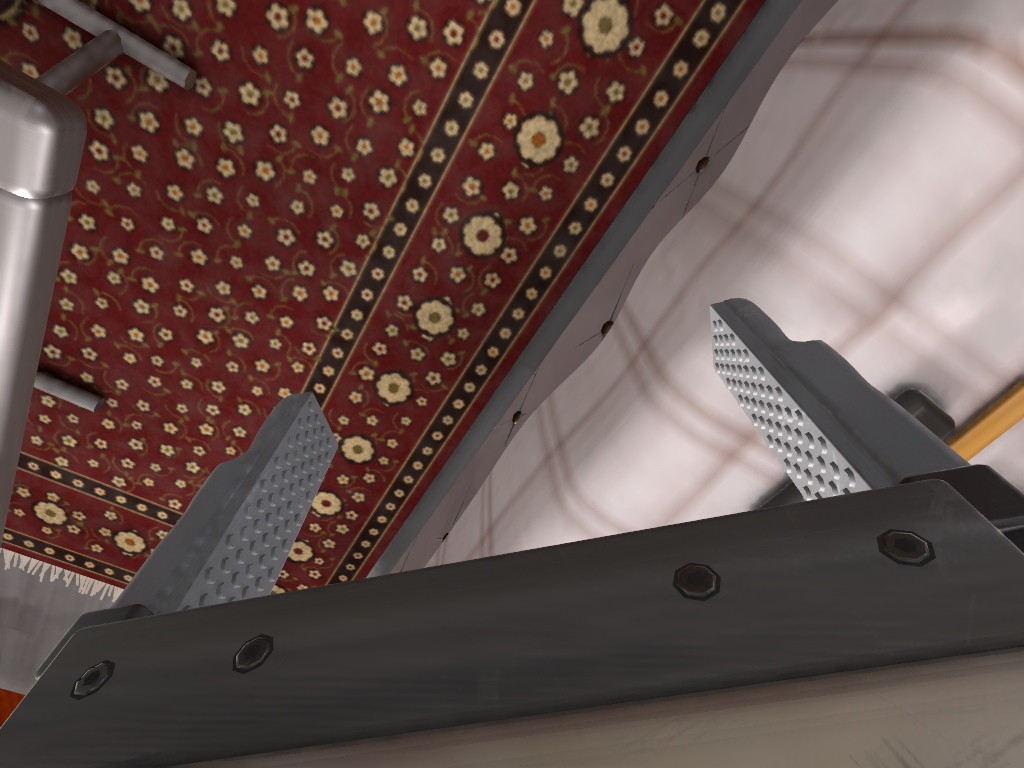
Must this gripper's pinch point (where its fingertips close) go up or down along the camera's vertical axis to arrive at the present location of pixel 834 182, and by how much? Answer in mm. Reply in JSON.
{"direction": "up", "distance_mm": 133}

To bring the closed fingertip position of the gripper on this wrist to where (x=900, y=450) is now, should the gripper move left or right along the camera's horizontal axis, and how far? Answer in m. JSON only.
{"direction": "right", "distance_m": 0.059}

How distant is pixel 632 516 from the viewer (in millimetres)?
472

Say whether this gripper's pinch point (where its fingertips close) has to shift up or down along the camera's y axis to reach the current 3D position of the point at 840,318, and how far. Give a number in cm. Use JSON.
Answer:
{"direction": "up", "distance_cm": 4.4}

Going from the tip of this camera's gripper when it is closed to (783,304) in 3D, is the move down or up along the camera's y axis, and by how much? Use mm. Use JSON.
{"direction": "up", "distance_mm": 55}

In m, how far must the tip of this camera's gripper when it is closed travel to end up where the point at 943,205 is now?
0.352

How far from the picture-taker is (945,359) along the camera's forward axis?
39.6 cm

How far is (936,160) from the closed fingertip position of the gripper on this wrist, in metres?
0.344

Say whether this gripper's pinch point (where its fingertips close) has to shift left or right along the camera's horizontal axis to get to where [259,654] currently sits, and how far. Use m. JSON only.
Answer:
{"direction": "left", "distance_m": 0.028}

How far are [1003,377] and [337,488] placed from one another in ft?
3.235

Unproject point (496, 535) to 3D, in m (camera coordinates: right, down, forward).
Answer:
(-0.017, 0.162, 0.579)

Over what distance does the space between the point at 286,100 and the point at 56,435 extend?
762 mm

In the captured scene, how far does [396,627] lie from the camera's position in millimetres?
61

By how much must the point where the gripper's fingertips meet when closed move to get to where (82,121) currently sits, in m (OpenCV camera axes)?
(-0.238, -0.144, 0.148)

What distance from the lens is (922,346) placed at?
0.393m

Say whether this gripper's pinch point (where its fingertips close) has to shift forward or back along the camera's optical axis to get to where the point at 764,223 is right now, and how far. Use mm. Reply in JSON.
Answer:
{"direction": "forward", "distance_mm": 254}

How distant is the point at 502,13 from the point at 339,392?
62.3 centimetres

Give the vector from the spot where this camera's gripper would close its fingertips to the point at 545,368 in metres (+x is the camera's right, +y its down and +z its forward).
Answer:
(0.048, -0.021, 0.619)

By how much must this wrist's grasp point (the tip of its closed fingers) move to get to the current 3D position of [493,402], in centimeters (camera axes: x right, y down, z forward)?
(-3.3, 3.4, 81.5)

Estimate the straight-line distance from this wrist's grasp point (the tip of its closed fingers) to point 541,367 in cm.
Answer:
64.0
